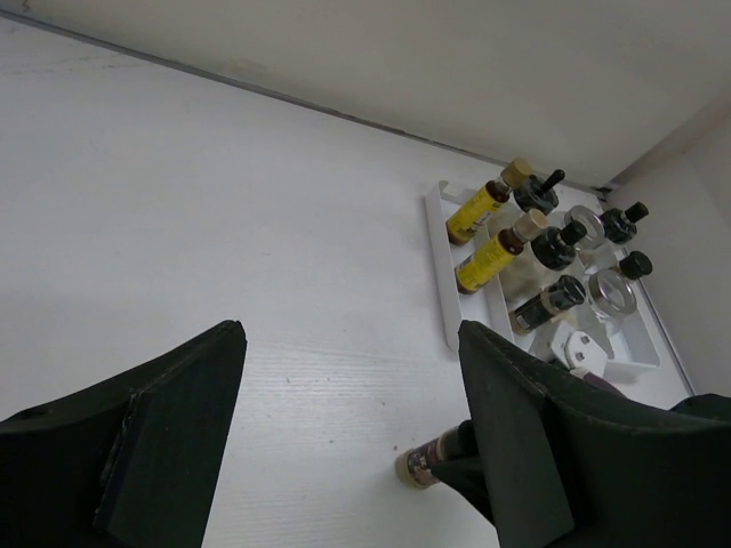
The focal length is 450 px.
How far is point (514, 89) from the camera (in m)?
0.72
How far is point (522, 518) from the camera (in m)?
0.09
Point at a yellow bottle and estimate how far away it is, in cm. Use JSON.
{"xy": [463, 225], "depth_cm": 63.0}
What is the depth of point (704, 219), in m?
0.83
